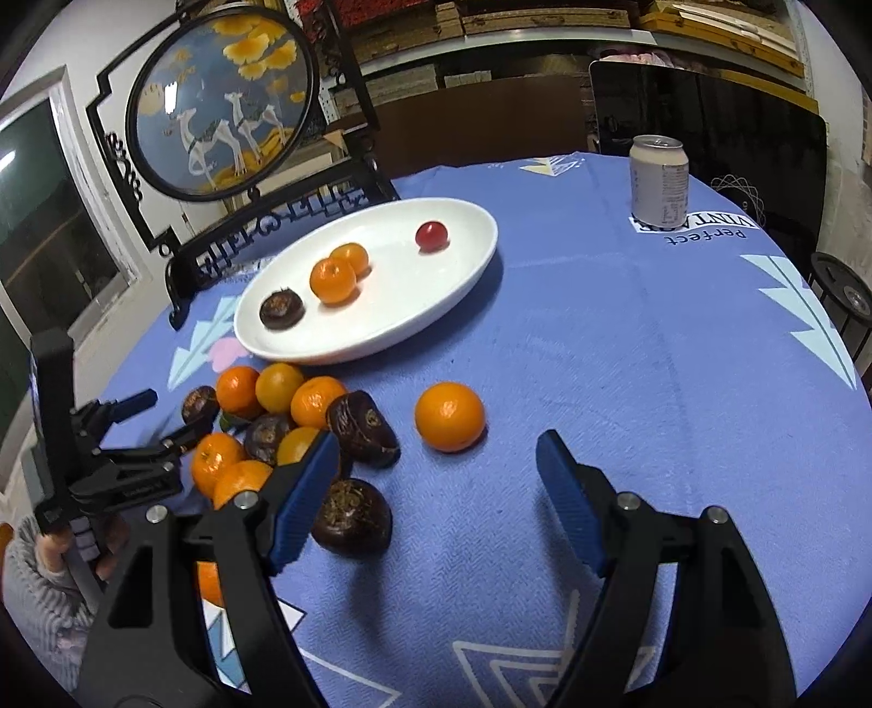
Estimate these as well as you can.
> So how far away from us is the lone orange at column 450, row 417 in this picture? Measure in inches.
6.2 in
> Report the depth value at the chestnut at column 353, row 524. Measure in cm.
13.3 cm
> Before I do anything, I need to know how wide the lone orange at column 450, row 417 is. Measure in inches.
1.3 in
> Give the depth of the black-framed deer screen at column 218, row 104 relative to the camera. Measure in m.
0.291 m
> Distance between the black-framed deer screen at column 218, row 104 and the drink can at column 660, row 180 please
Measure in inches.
21.2 in
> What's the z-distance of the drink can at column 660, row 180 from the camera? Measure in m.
0.234 m
